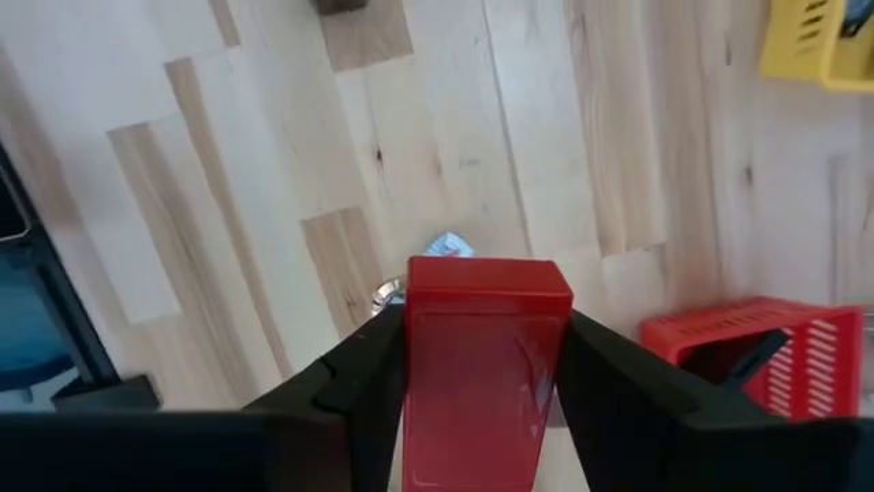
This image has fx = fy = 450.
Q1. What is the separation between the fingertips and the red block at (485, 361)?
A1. Close to 1.6 cm.

